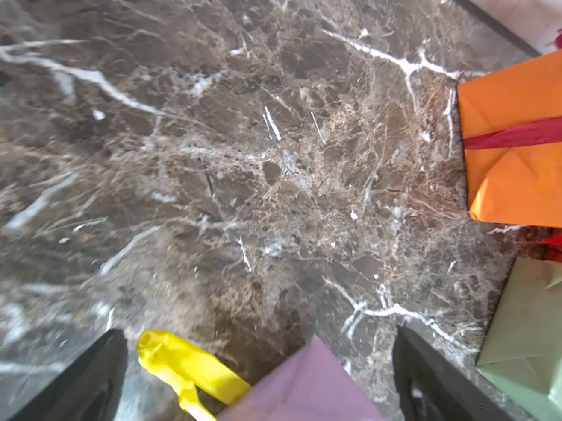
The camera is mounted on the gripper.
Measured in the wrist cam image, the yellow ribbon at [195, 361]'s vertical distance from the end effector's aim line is 8.7 centimeters down.
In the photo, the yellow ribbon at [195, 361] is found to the left of the gripper.
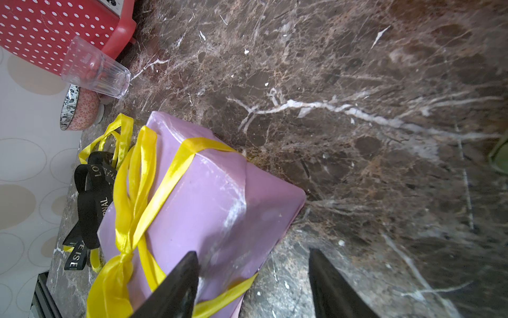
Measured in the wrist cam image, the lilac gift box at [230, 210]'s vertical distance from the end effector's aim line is 2.3 centimeters up.
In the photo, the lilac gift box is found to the left of the gripper.
